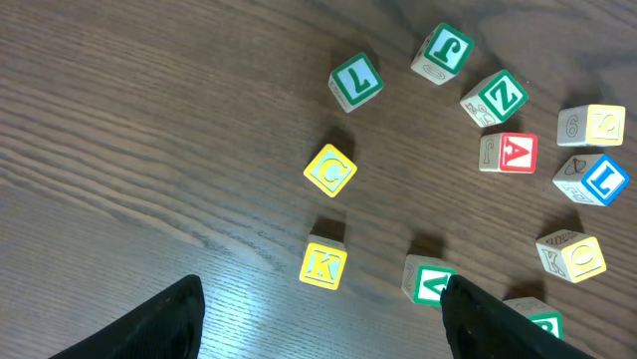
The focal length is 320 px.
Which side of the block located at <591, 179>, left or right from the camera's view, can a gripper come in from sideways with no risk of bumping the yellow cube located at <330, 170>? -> Right.
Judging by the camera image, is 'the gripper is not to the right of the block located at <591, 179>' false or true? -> True.
